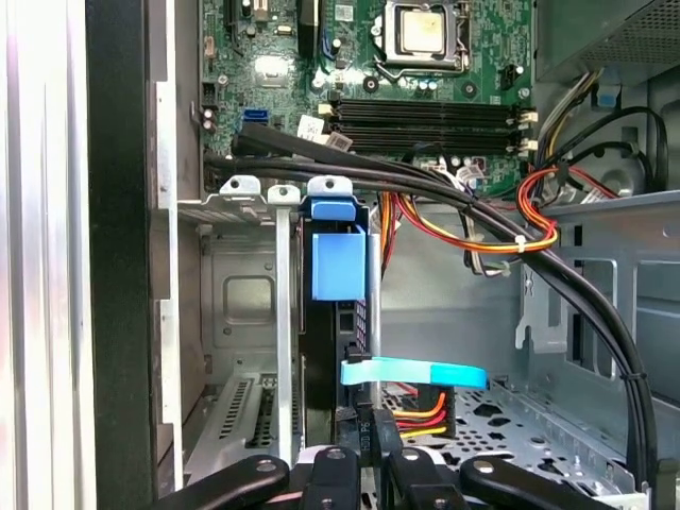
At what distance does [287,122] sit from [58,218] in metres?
0.178

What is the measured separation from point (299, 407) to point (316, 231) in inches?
2.81

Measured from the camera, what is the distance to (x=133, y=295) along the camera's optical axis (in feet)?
0.458

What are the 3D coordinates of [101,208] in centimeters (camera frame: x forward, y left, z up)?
(13.7, 7.9, 1.7)

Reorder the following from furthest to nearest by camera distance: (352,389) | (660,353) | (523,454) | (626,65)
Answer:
(626,65)
(660,353)
(523,454)
(352,389)

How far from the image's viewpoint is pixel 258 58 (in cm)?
29.4

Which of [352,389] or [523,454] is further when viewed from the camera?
[523,454]

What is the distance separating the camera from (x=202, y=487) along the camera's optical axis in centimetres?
9.5

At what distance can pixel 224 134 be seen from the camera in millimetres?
292

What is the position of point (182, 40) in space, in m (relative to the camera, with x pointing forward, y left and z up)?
(0.248, 0.094, 0.131)

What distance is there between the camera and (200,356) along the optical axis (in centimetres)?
29.0

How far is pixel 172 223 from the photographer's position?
0.148m

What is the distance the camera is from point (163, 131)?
14.5 centimetres

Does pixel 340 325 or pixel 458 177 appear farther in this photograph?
pixel 458 177

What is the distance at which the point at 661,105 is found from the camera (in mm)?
328

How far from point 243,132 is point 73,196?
15.0cm

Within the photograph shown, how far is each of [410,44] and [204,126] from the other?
0.158 meters

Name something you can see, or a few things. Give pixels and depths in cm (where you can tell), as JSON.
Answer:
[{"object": "light blue flat data cable", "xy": [414, 372]}, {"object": "disk", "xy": [338, 320], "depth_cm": 16.9}, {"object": "green motherboard", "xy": [372, 64], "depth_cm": 30.4}]
